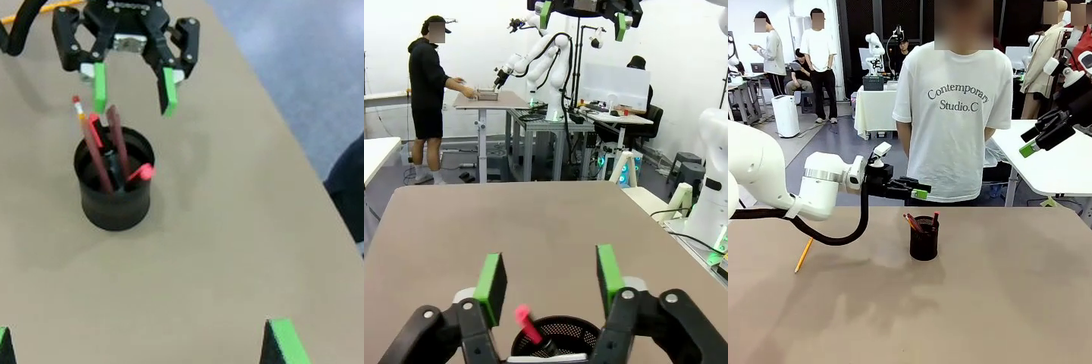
- Distance of the holder @ (117, 199) from the lens in inches? Just the number.
= 18.2
- The spot at (135, 44) to the holder @ (117, 199), how far in inches? Just the number.
= 6.0
- Length of the straight line joining the spot at (308, 231) and the spot at (244, 314) in inches? Just the number.
= 5.3
- how far away is the spot at (308, 231) from the camera in this shot
Use inches. Just the number.
= 22.0
- What's the depth of the spot at (40, 227) in this frame in inches? Just the number.
= 20.8
- What depth would a depth sensor at the camera report for the spot at (199, 339) in inches? Just the number.
= 19.2
